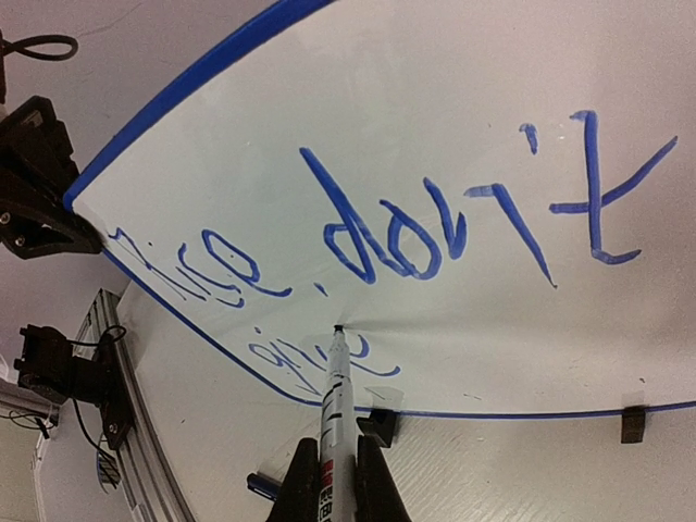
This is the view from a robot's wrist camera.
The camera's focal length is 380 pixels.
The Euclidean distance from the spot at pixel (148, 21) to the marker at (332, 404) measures 595 mm.
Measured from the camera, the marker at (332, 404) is 111 mm away.
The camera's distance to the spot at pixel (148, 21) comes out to 435 mm.
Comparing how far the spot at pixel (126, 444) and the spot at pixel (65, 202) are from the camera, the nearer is the spot at pixel (65, 202).
